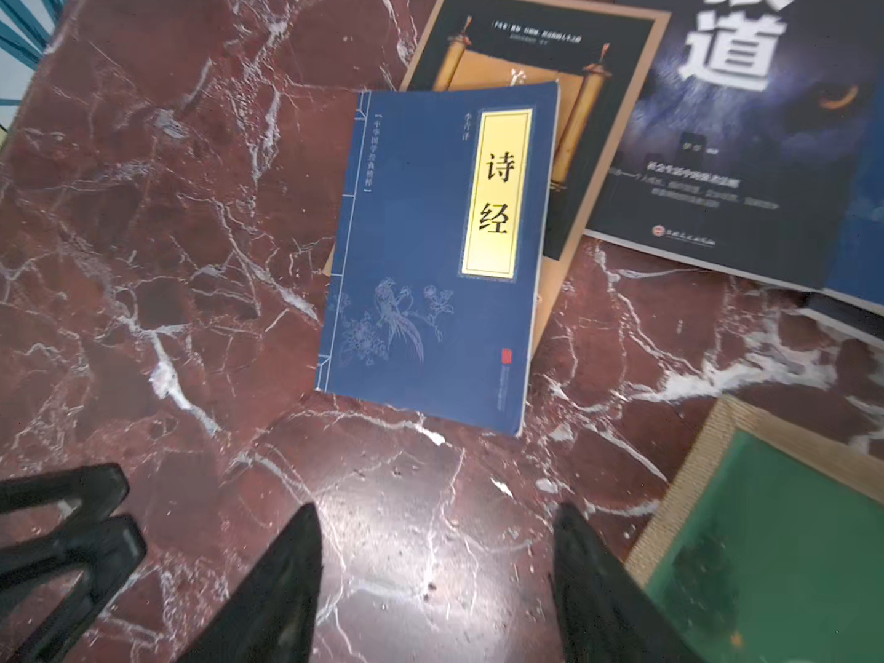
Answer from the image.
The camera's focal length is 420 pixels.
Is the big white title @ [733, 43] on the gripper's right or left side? right
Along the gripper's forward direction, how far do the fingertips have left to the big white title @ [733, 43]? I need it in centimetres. 22.0 centimetres
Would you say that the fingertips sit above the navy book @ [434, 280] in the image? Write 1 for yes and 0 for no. 0
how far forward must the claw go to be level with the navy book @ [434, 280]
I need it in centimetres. 16.4 centimetres
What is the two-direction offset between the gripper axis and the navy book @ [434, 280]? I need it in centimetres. 0.2 centimetres to the left and 2.0 centimetres down
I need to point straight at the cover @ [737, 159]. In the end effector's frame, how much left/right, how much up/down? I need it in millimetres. 172 millimetres to the right and 43 millimetres up
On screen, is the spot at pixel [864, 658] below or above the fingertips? below
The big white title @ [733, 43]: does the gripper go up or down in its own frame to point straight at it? up
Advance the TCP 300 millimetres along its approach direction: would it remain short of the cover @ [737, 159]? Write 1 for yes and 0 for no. 0
